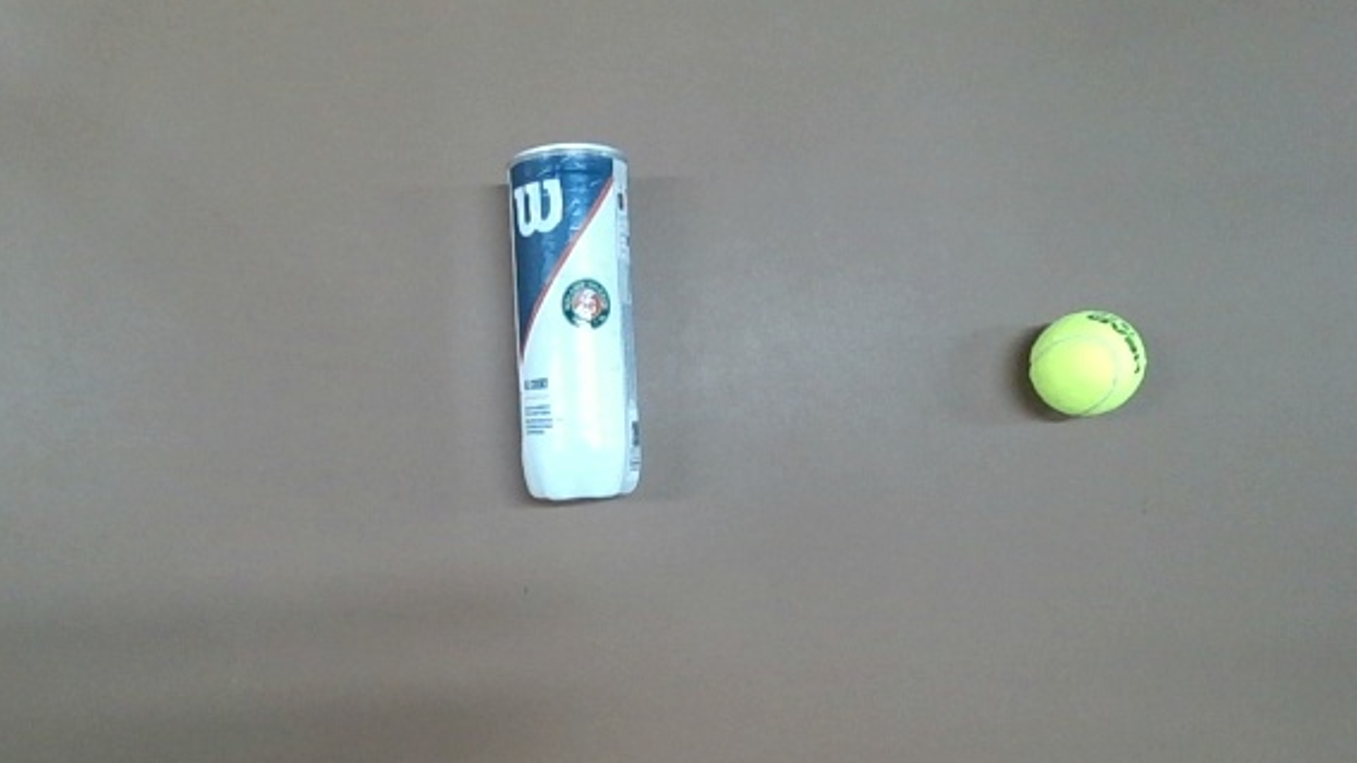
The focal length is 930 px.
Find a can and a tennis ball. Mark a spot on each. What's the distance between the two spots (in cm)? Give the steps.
Can: at (577, 379), depth ≈ 55.4 cm
Tennis ball: at (1087, 355), depth ≈ 57.0 cm
Offset in the image plane ≈ 31.6 cm
Depth offset = 57.0 - 55.4 = 1.6 cm
Total distance = √(offset in the image plane² + depth offset²) = √(31.6² + 1.6²) = 31.6 cm
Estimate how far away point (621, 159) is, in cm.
55.8
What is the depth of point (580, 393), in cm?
55.5
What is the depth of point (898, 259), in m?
0.618
